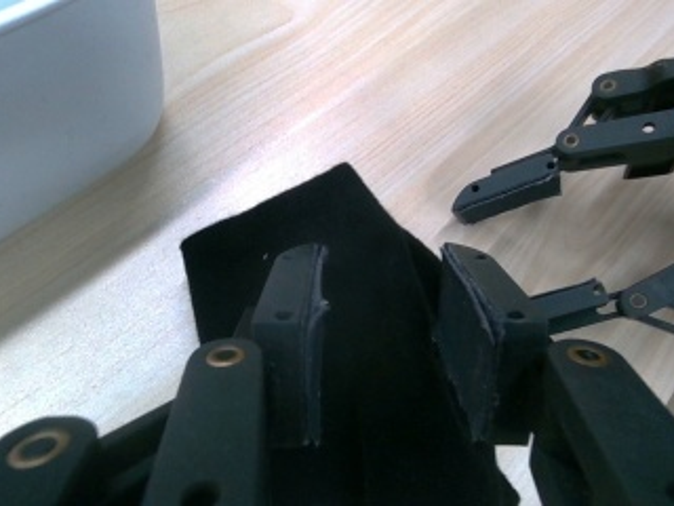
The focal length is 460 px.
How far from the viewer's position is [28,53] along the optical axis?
0.092m

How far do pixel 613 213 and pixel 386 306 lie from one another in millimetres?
140

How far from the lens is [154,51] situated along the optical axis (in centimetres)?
13.2

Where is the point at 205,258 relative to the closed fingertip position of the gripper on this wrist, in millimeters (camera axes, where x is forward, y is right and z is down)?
(47, -56, -6)

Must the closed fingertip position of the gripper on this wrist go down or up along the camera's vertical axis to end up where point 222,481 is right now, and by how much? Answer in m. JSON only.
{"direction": "down", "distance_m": 0.016}

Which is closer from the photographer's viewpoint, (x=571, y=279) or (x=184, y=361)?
(x=184, y=361)

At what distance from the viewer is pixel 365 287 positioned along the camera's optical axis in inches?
6.32

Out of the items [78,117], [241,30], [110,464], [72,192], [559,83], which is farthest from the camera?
[559,83]

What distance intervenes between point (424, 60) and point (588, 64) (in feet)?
0.335

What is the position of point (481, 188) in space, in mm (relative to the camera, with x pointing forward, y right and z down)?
(185, 59, -26)

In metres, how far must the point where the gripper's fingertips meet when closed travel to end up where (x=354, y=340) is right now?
0.039

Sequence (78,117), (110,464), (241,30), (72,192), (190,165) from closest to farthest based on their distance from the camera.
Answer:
1. (110,464)
2. (78,117)
3. (72,192)
4. (190,165)
5. (241,30)

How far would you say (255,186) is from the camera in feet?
0.577

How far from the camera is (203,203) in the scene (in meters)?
0.168

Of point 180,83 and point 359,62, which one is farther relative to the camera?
point 359,62

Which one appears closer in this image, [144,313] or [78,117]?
[78,117]

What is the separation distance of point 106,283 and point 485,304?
0.409ft

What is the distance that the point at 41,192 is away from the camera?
0.443 ft

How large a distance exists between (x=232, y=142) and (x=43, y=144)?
7.2cm

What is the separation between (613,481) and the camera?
4.8cm

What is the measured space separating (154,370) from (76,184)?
0.065 m

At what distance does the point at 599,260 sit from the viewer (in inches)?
8.22

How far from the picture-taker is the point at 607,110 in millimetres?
168

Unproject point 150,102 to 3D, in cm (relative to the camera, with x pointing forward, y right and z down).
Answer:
(14.5, -5.9, -4.8)

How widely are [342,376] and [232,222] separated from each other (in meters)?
0.069

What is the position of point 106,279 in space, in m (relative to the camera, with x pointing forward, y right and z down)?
(0.151, -0.076, 0.009)

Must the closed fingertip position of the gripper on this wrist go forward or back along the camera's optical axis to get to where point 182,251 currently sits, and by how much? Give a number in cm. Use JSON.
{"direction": "forward", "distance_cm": 4.6}
